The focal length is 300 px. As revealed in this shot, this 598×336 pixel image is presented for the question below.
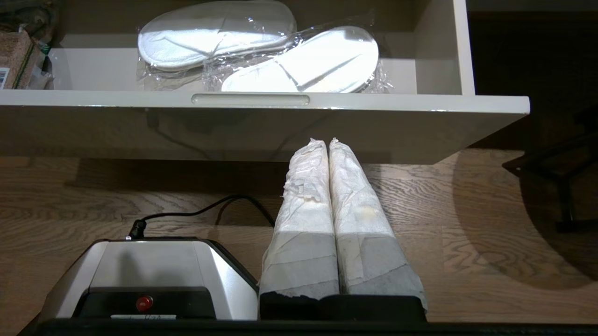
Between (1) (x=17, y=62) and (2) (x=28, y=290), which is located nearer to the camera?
(1) (x=17, y=62)

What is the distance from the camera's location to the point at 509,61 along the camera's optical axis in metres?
0.96

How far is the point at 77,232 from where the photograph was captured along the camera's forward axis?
0.89 metres

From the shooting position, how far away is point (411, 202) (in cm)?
87.4

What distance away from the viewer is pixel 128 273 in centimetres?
61.6

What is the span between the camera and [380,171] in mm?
902

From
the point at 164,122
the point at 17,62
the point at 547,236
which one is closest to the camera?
the point at 164,122

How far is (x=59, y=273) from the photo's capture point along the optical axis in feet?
2.86

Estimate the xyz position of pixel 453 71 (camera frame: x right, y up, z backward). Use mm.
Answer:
(193, 125, -376)

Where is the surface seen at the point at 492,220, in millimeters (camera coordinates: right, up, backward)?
(550, -141, -858)

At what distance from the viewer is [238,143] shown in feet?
1.35

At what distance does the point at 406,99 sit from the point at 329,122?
0.08 metres

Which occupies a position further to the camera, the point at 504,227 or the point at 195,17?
the point at 504,227

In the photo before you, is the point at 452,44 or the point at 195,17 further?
the point at 195,17

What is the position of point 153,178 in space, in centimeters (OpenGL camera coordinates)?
(-44.6, -2.1, -92.3)

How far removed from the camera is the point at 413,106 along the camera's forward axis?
295 mm

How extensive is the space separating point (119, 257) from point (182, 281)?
14.3cm

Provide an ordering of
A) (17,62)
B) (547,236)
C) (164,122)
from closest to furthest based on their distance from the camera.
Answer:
(164,122)
(17,62)
(547,236)

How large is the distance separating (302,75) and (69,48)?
0.45 meters

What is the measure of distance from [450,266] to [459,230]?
0.10 metres

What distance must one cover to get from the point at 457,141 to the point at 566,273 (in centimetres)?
78.4

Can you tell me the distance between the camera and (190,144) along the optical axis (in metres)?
0.43

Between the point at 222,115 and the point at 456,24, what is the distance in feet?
1.00
